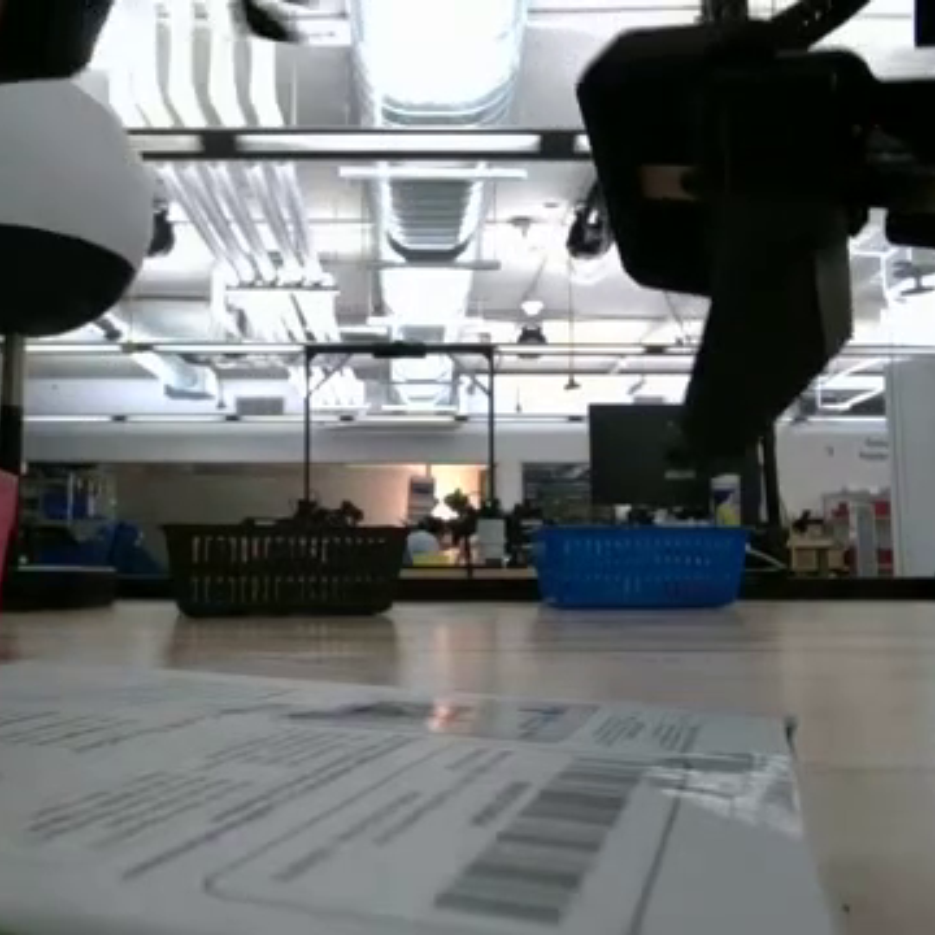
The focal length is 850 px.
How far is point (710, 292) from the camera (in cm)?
20.8
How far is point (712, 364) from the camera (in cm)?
13.9
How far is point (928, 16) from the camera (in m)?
0.16
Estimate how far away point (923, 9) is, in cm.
15.5
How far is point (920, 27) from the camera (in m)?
0.16
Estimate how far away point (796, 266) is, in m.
0.15
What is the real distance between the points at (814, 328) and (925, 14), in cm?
6.0
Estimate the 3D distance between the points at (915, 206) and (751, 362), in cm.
6.0
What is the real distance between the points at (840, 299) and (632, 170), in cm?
6.0
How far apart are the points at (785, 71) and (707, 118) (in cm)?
1.6
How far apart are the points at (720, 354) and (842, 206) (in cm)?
5.2
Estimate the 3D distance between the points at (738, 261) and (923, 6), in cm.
6.0
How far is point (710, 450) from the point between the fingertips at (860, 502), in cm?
2.4
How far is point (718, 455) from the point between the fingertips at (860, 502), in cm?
2.4
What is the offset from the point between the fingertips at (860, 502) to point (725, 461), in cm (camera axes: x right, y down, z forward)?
-1.1, -0.6, 2.1
